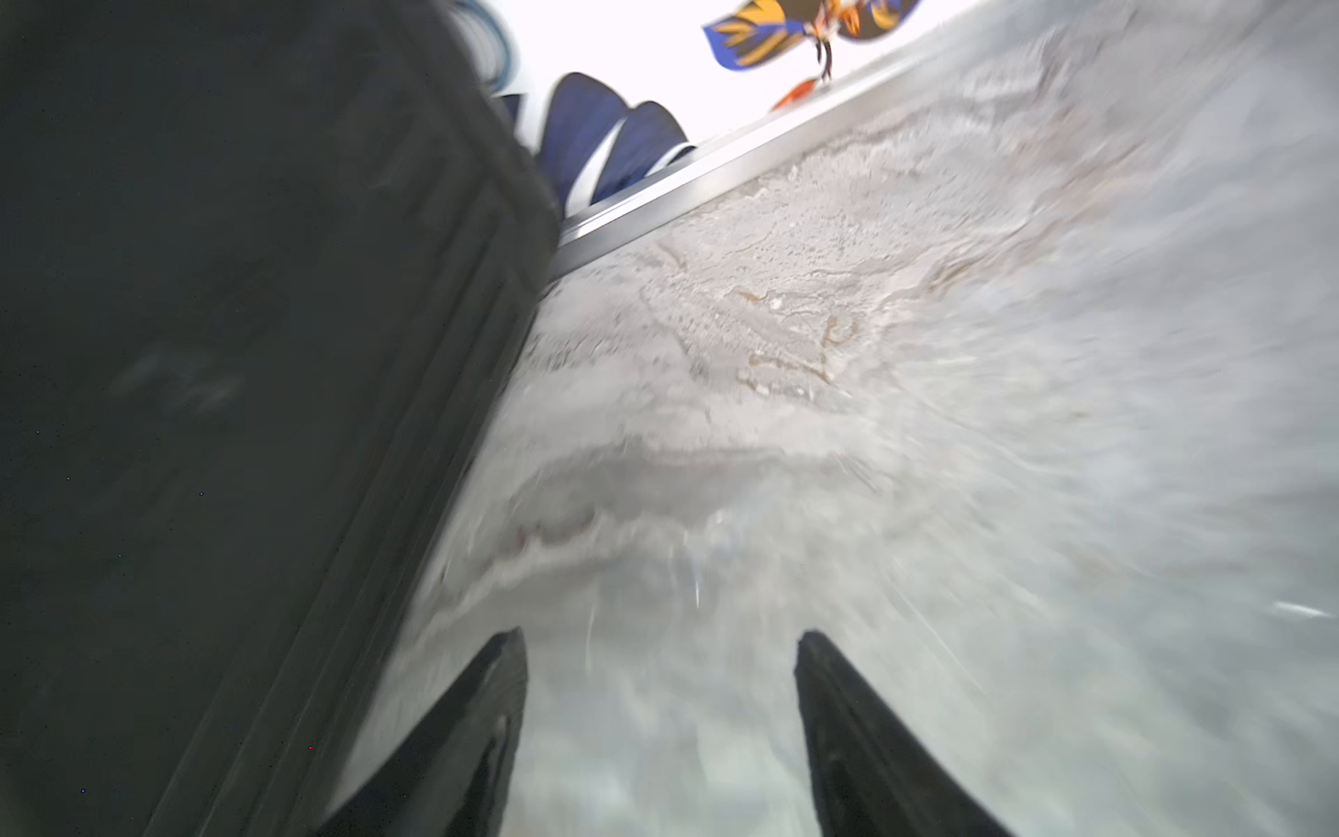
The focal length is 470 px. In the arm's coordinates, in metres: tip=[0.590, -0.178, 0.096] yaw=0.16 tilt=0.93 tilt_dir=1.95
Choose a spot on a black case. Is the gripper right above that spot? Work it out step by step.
Black case: pixel (254, 363)
Spot straight below the gripper: (730, 650)
Error right in the image ~ -0.109 m
Error up in the image ~ 0.070 m
Image right, in the arm's axes = (cos(yaw), sin(yaw)) = (cos(0.16), sin(0.16)) = (0.987, 0.159)
Image up, in the arm's axes = (-sin(yaw), cos(yaw)) = (-0.159, 0.987)
Move = error right * image right + error up * image up = -0.109 * (0.987, 0.159) + 0.070 * (-0.159, 0.987) = (-0.119, 0.052) m
Goal = tip + move = (0.590, -0.178) + (-0.119, 0.052) = (0.471, -0.126) m
Length of the move = sqrt((-0.119)**2 + 0.052**2) = 0.130 m
Lined up (within 0.02 m)? 0.130 >= 0.02, so no
